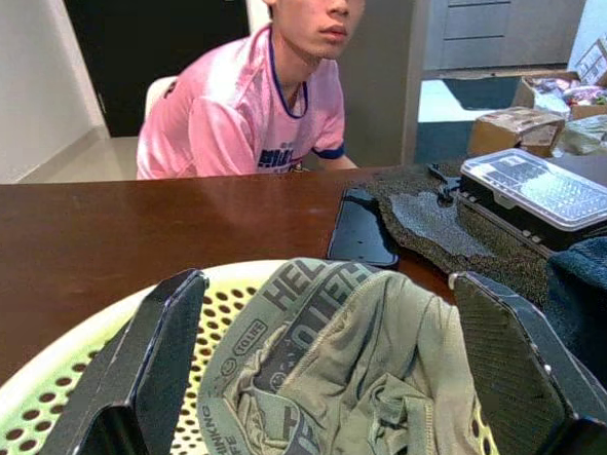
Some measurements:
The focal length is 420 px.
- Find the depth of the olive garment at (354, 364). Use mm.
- approximately 310 millimetres
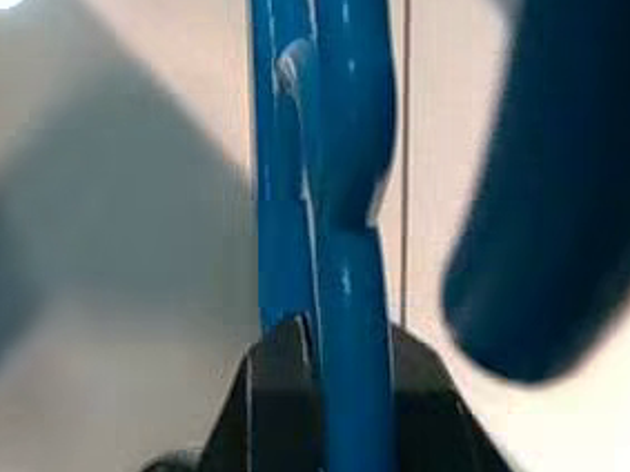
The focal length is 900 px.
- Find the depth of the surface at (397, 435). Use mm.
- approximately 75 millimetres
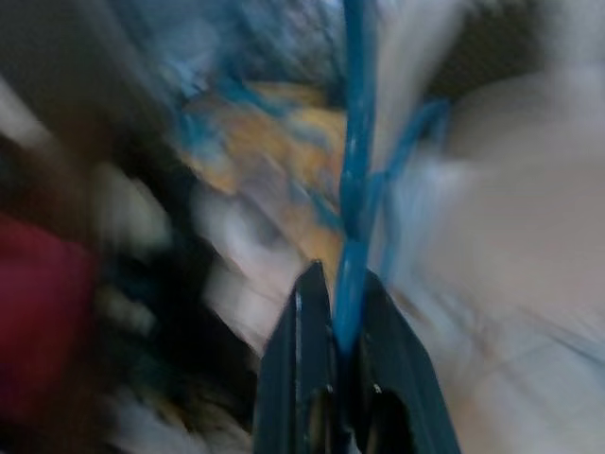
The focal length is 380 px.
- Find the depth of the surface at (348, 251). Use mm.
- approximately 82 millimetres
